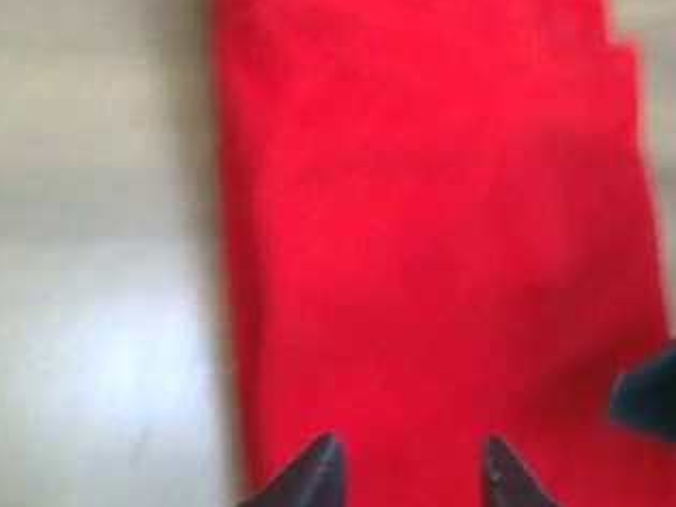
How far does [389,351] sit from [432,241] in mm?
45

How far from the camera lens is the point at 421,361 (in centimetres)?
27.8

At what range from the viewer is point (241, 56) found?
0.878ft

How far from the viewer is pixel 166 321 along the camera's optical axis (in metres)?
0.240

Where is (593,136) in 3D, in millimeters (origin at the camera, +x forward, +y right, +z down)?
(358, 110, -50)

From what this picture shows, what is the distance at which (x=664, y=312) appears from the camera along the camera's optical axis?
0.353 metres

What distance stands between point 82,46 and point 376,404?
0.133 metres

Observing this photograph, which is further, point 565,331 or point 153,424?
point 565,331

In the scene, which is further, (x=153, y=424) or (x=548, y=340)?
(x=548, y=340)

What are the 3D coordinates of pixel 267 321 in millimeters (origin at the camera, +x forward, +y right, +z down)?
(252, -20, 20)

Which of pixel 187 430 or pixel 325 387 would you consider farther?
pixel 325 387

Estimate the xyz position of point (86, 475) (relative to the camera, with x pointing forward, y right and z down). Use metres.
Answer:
(0.219, -0.064, 0.057)

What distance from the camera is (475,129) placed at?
0.319m

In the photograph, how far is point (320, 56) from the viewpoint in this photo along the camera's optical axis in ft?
0.942

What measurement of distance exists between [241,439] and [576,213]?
174 mm

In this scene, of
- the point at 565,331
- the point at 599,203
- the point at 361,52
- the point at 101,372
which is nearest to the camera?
the point at 101,372

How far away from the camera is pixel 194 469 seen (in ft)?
0.769

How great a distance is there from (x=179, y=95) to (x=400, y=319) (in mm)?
96

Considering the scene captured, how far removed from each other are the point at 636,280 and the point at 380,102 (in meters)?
0.140

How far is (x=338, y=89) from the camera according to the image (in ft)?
0.945

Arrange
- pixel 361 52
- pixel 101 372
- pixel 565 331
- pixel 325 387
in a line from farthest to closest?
pixel 565 331, pixel 361 52, pixel 325 387, pixel 101 372

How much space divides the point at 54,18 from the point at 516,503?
196 millimetres

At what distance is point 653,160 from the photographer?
1.252 feet
